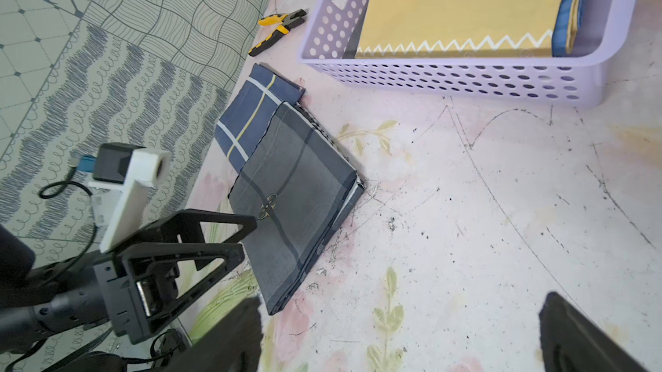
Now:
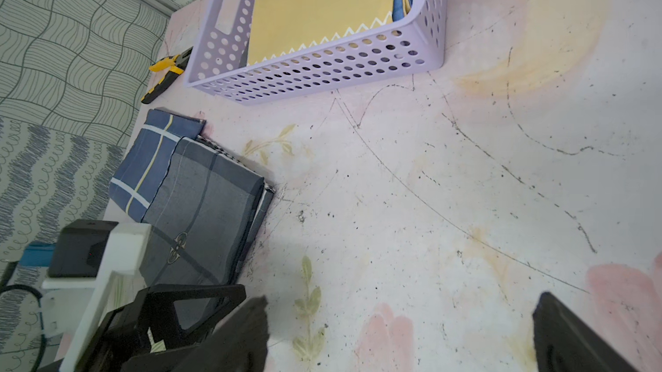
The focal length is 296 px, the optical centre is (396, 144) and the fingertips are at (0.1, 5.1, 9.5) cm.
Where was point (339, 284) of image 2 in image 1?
[424, 313]
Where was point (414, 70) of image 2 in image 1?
[558, 102]
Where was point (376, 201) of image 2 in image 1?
[481, 241]
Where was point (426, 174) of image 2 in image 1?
[552, 233]
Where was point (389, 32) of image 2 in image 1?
[556, 66]
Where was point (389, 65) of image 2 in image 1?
[530, 92]
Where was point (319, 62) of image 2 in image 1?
[446, 72]
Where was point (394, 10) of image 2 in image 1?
[556, 29]
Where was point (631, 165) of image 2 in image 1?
out of view
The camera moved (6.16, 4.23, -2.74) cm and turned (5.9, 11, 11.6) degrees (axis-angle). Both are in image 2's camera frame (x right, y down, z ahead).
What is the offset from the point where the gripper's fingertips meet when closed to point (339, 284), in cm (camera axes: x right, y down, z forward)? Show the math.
In image 1: (424, 313)
Lens distortion: small
Without the rotation = (424, 313) rotated by (-5.9, -11, -11.6) degrees = (406, 350)
Disparity in x = 406 - 339 = 67 px
Pixels from centre = 406 - 396 = 10 px
Depth = (focal length * move right - pixels from centre * move ahead) / disparity = (296 * 6.16 - 10 * (-2.74)) / 67 = (1823.36 - (-27.4)) / 67 = 1850.76 / 67 = 27.6 cm
Right of the camera ~ -5.4 cm
Down from the camera ~ 12.2 cm
From the fingertips = (right, down, depth) - fingertips = (-5.4, 12.2, 27.6) - (0.1, 5.1, 9.5) = (-5.5, 7.1, 18.1) cm
Between the fingers? no
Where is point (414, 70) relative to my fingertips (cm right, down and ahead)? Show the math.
In image 1: (558, 102)
Lens distortion: small
Without the rotation = (558, 102) rotated by (-5.9, -11, -11.6) degrees = (482, 111)
Disparity in x = 482 - 414 = 68 px
Pixels from centre = 482 - 396 = 86 px
Depth = (focal length * move right - pixels from centre * move ahead) / disparity = (296 * 6.16 - 86 * (-2.74)) / 68 = (1823.36 - (-235.64)) / 68 = 2059 / 68 = 30.3 cm
Right of the camera ~ 1.8 cm
Down from the camera ~ -7.1 cm
From the fingertips = (right, down, depth) - fingertips = (1.8, -7.1, 30.3) - (0.1, 5.1, 9.5) = (1.7, -12.2, 20.8) cm
Between the fingers? no
